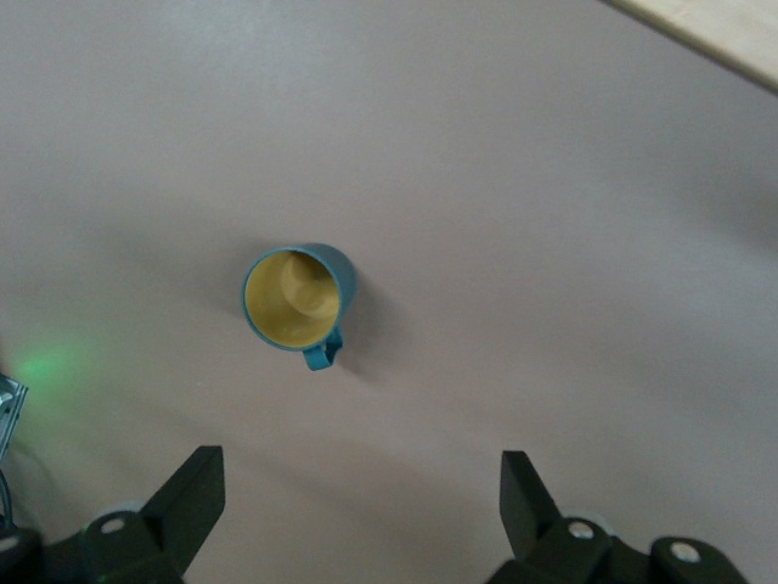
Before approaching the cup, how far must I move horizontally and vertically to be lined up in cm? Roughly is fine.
left 8, then up 4
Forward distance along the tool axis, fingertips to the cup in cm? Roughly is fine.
30
